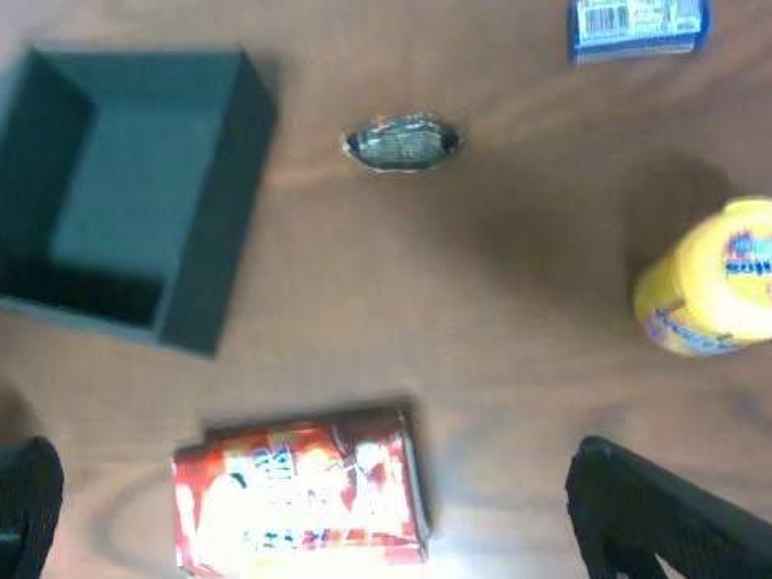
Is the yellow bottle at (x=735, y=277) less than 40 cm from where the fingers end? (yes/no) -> yes
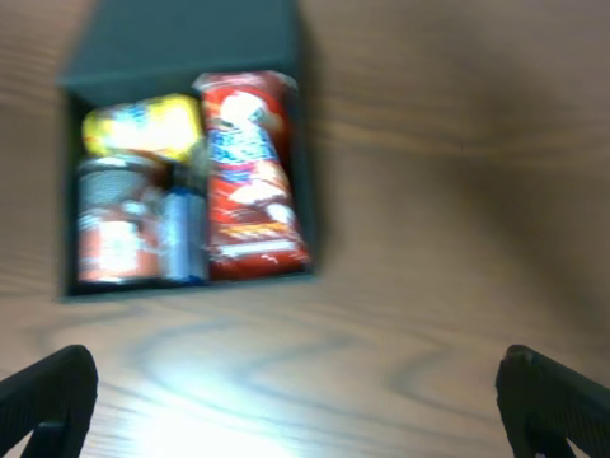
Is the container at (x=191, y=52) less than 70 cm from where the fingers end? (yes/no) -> yes
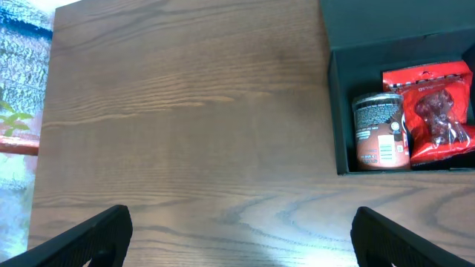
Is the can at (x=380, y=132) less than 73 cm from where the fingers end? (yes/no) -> yes
